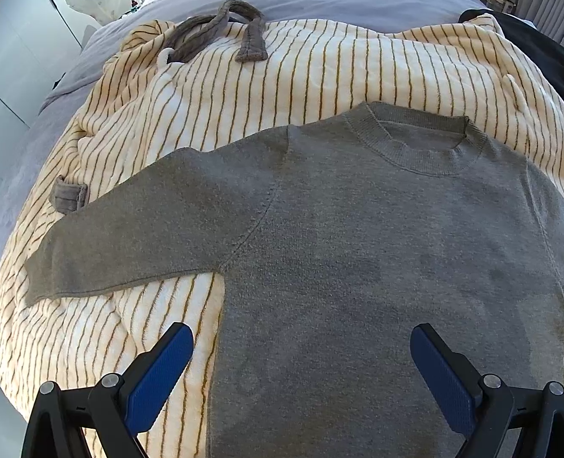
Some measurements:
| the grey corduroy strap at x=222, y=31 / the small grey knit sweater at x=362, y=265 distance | 0.444 m. |
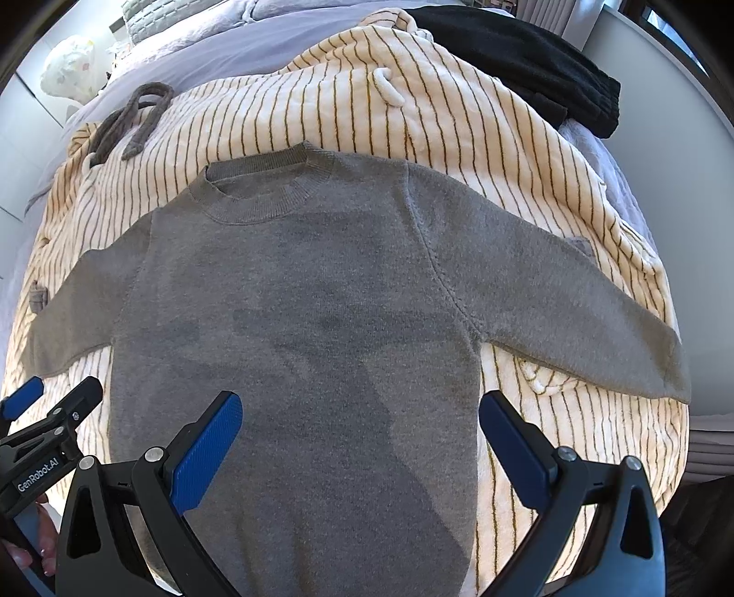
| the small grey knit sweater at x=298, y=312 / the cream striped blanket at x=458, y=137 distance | 0.249 m. |
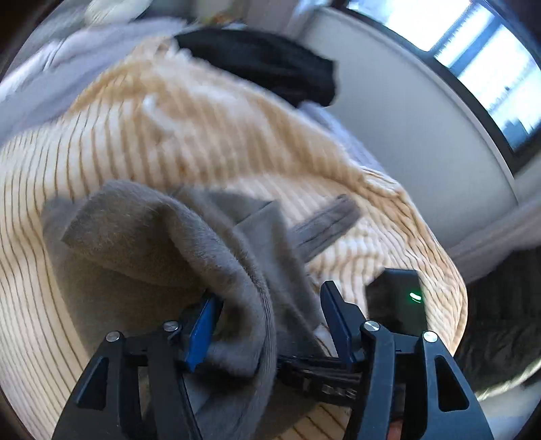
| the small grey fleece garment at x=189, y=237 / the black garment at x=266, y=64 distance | 0.392 m. |
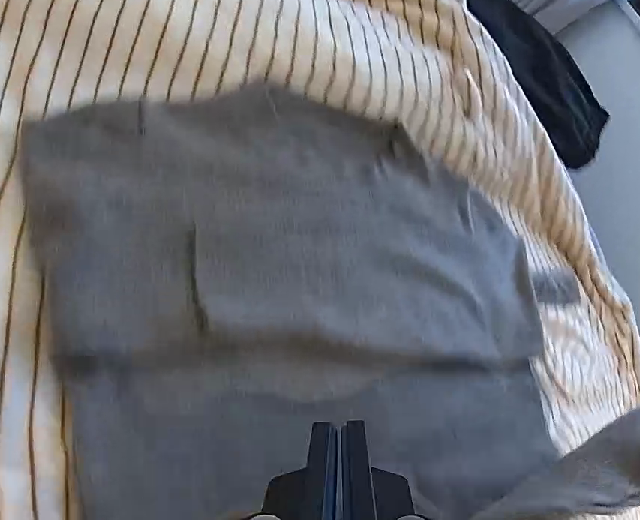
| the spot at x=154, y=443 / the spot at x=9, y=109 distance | 0.258 m. |
